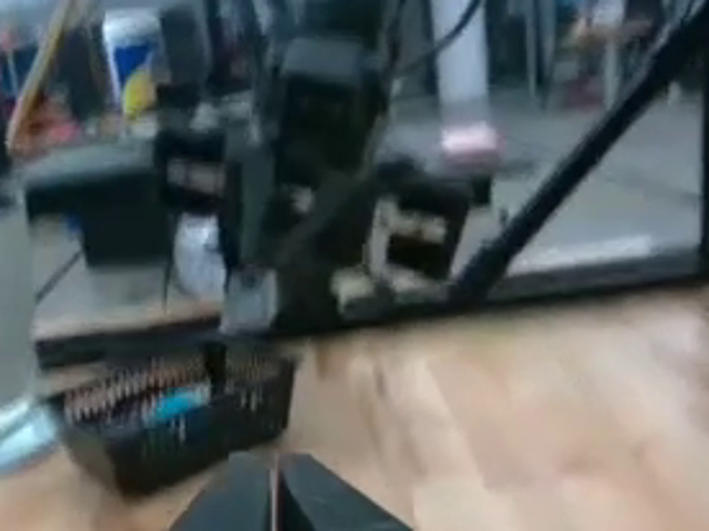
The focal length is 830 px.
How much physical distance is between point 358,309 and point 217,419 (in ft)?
0.686

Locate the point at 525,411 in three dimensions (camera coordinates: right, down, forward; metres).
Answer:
(0.090, 0.080, 0.467)

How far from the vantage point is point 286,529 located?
8.8 cm

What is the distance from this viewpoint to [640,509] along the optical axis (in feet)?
1.250

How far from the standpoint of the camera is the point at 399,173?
1.625ft

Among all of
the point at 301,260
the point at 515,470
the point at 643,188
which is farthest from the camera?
the point at 643,188

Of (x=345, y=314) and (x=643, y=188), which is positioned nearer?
(x=345, y=314)

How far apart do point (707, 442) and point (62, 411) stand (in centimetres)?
34.8

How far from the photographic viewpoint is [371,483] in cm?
41.2

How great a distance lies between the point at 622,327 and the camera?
0.560 metres

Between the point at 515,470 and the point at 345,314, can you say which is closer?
the point at 515,470

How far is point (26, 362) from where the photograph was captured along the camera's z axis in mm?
517

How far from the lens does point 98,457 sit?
0.422 metres

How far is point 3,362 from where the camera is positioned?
0.500 meters

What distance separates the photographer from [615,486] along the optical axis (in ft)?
1.301

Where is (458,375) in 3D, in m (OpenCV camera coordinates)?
(0.060, 0.067, 0.513)

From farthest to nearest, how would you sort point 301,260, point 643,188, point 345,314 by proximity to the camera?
point 643,188
point 345,314
point 301,260

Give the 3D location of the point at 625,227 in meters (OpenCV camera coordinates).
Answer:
(0.215, -0.029, 0.735)

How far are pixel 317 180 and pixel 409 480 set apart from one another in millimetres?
168

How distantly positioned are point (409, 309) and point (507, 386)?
0.132 metres

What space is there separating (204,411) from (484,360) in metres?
0.182

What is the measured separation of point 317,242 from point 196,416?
0.122 meters
